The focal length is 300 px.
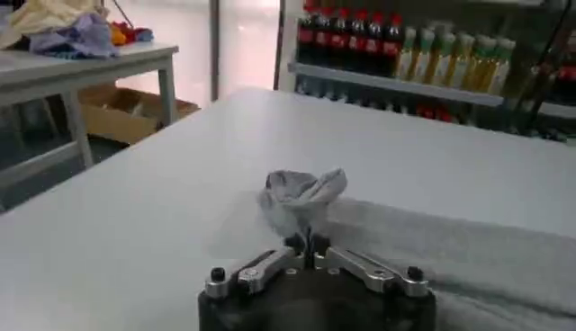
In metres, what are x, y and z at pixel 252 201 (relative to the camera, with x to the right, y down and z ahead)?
(-0.035, 0.032, 0.288)

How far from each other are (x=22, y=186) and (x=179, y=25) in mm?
1330

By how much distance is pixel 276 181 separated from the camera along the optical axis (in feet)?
0.889

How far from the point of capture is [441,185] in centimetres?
35.4

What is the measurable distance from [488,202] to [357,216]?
0.554ft

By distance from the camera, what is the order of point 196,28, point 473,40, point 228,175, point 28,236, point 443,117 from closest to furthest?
point 28,236 < point 228,175 < point 473,40 < point 443,117 < point 196,28

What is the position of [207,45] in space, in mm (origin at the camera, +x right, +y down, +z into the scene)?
(-556, -845, 2018)

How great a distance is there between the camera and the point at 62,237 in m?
0.223

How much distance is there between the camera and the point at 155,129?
1808 mm

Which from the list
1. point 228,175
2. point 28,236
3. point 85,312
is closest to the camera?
point 85,312

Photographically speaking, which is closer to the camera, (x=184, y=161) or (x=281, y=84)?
(x=184, y=161)

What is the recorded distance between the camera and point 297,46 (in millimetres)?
1317

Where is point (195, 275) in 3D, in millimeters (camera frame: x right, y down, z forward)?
(-65, 74, 206)

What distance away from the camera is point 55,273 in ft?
0.642

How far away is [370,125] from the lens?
51.3cm

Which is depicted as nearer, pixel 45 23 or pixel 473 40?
pixel 45 23

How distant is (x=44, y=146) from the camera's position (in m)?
1.867

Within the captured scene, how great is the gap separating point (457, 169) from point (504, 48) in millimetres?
1042

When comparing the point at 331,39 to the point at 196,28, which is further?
the point at 196,28

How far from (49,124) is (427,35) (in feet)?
7.406

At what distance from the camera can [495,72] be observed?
1.148 meters

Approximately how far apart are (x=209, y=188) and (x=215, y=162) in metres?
0.055

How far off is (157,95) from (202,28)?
60.6cm
